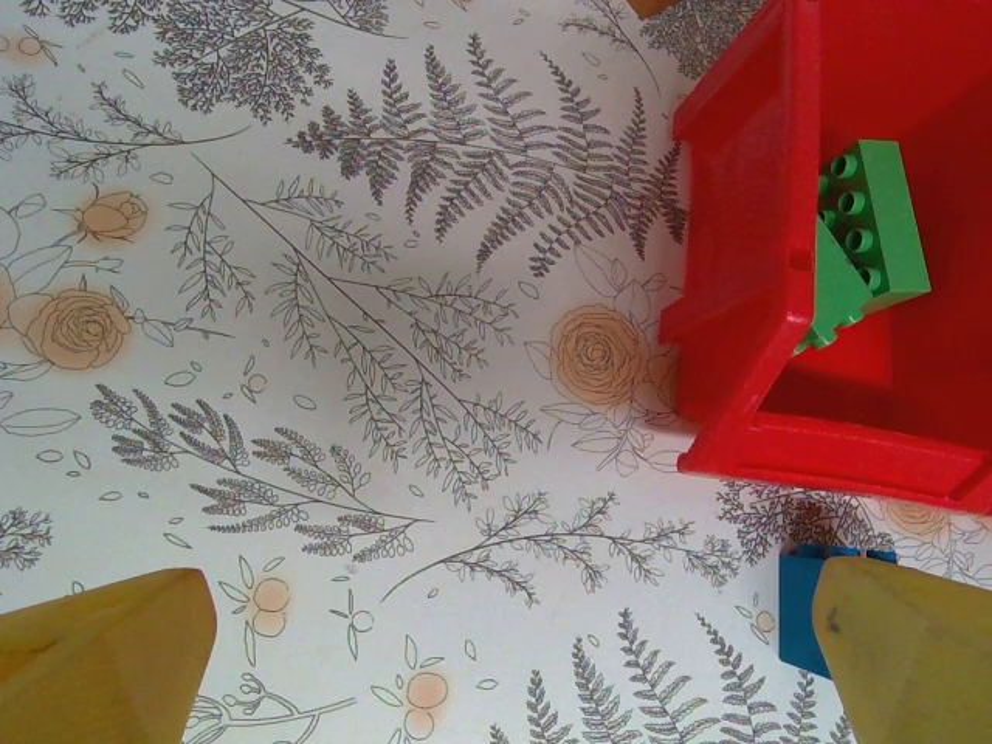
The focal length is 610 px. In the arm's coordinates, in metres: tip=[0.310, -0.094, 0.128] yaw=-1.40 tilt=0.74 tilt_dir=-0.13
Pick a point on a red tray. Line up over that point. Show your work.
Red tray: at (884, 414)
Where the gripper would land: (422, 557)
Offset right in the picture: about 0.191 m
Offset up in the picture: about 0.052 m
Picture right, in the arm's axes = (cos(yaw), sin(yaw)) = (cos(-1.40), sin(-1.40)) = (0.170, -0.985)
Picture up, in the arm's axes = (-sin(yaw), cos(yaw)) = (0.985, 0.170)
Move = offset right * picture right + offset up * picture up = 0.191 * (0.170, -0.985) + 0.052 * (0.985, 0.170) = (0.084, -0.179) m
New position = tip + move = (0.310, -0.094) + (0.084, -0.179) = (0.394, -0.273) m
Distance to move = sqrt(0.084^2 + (-0.179)^2) = 0.198 m
Lined up before moving (within 0.02 m)? 0.198 >= 0.02, so no
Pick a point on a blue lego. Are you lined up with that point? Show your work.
Blue lego: at (800, 566)
Where the gripper would land: (422, 557)
Offset right in the picture: about 0.136 m
Offset up in the picture: about -0.006 m
Picture right, in the arm's axes = (cos(yaw), sin(yaw)) = (cos(-1.40), sin(-1.40)) = (0.170, -0.985)
Picture up, in the arm's axes = (-sin(yaw), cos(yaw)) = (0.985, 0.170)
Move = offset right * picture right + offset up * picture up = 0.136 * (0.170, -0.985) + (-0.006) * (0.985, 0.170) = (0.017, -0.135) m
New position = tip + move = (0.310, -0.094) + (0.017, -0.135) = (0.327, -0.229) m
Distance to move = sqrt(0.017^2 + (-0.135)^2) = 0.136 m
Lined up (within 0.02 m)? 0.136 >= 0.02, so no
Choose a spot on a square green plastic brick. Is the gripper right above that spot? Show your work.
Square green plastic brick: at (865, 205)
Where the gripper would land: (422, 557)
Offset right in the picture: about 0.166 m
Offset up in the picture: about 0.130 m
Picture right, in the arm's axes = (cos(yaw), sin(yaw)) = (cos(-1.40), sin(-1.40)) = (0.170, -0.985)
Picture up, in the arm's axes = (-sin(yaw), cos(yaw)) = (0.985, 0.170)
Move = offset right * picture right + offset up * picture up = 0.166 * (0.170, -0.985) + 0.130 * (0.985, 0.170) = (0.156, -0.141) m
New position = tip + move = (0.310, -0.094) + (0.156, -0.141) = (0.466, -0.235) m
Distance to move = sqrt(0.156^2 + (-0.141)^2) = 0.210 m
Lined up (within 0.02 m)? 0.210 >= 0.02, so no
